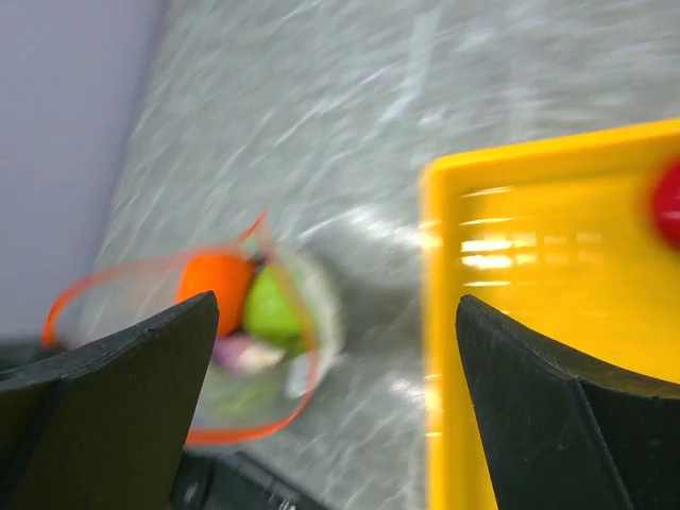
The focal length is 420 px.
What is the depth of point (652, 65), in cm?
34.4
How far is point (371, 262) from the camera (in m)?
0.443
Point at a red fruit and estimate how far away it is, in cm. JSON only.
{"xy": [664, 220], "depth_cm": 29.1}
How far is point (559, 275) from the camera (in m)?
0.355
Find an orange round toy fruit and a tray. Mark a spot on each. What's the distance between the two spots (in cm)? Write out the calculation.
Orange round toy fruit: at (225, 273), depth ≈ 33.5 cm
Tray: at (537, 227), depth ≈ 36.8 cm
Difference in the image plane ≈ 26.8 cm
Depth difference = 36.8 − 33.5 = 3.3 cm
Straight-line distance = √(difference in the image plane² + depth difference²) = √(26.8² + 3.3²) = 27.0 cm
